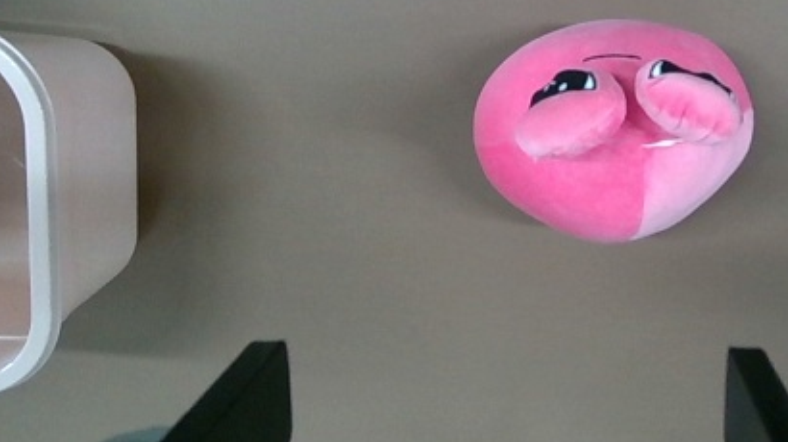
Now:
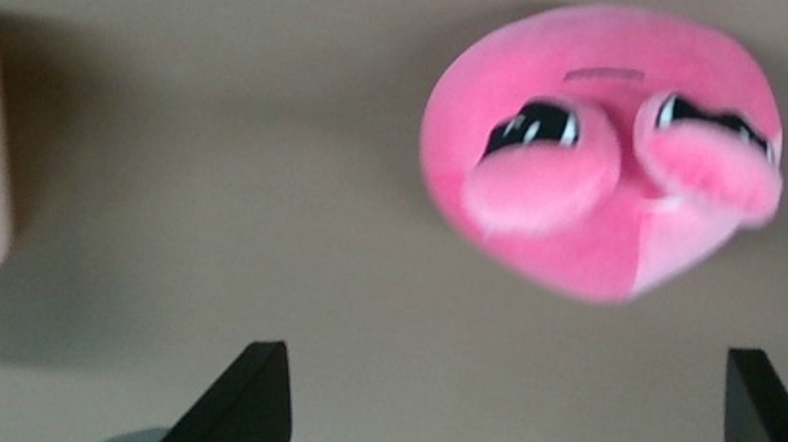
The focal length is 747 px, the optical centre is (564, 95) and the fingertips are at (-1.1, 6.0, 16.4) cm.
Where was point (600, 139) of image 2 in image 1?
[611, 86]
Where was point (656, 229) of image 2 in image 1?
[657, 163]
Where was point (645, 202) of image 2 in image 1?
[647, 145]
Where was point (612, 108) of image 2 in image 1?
[618, 76]
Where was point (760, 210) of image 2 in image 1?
[727, 133]
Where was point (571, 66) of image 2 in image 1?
[587, 54]
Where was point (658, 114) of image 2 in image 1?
[651, 70]
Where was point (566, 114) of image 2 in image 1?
[586, 75]
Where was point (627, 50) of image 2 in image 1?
[628, 41]
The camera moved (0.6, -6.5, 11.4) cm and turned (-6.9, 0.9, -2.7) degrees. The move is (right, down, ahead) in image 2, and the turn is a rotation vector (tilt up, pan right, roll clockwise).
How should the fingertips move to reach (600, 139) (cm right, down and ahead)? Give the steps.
Match in image 1: (611, 86)
Lens distortion: small
Without the rotation = (611, 86) rotated by (6.9, -0.9, 2.7) degrees = (602, -2)
Shift in y = -2 - 139 = -141 px
Pixels from centre = -2 - 95 = -97 px
Depth = (focal length * move down - pixels from centre * move ahead) / shift = (747 * (-6.5) - (-97) * 11.4) / (-141) = (-4855.5 - (-1105.8)) / (-141) = -3749.7 / (-141) = 26.6 cm
Right of the camera = (x - centre x) * depth / focal length = (600 - 564) * 26.6 / 747 = 1.3 cm
Down from the camera = (y - centre y) * depth / focal length = (139 - 95) * 26.6 / 747 = 1.6 cm
From the fingertips = (right, down, depth) - fingertips = (1.3, 1.6, 26.6) - (-1.1, 6.0, 16.4) = (2.4, -4.4, 10.2) cm
Between the fingers? no
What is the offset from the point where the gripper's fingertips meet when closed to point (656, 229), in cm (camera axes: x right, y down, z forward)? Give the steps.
Match in image 1: (657, 163)
Lens distortion: small
Without the rotation = (657, 163) rotated by (6.9, -0.9, 2.7) degrees = (644, 77)
Shift in y = 77 - 229 = -152 px
Pixels from centre = 77 - 95 = -18 px
Depth = (focal length * move down - pixels from centre * move ahead) / shift = (747 * (-6.5) - (-18) * 11.4) / (-152) = (-4855.5 - (-205.2)) / (-152) = -4650.3 / (-152) = 30.6 cm
Right of the camera = (x - centre x) * depth / focal length = (656 - 564) * 30.6 / 747 = 3.8 cm
Down from the camera = (y - centre y) * depth / focal length = (229 - 95) * 30.6 / 747 = 5.5 cm
From the fingertips = (right, down, depth) - fingertips = (3.8, 5.5, 30.6) - (-1.1, 6.0, 16.4) = (4.9, -0.5, 14.2) cm
Between the fingers? no
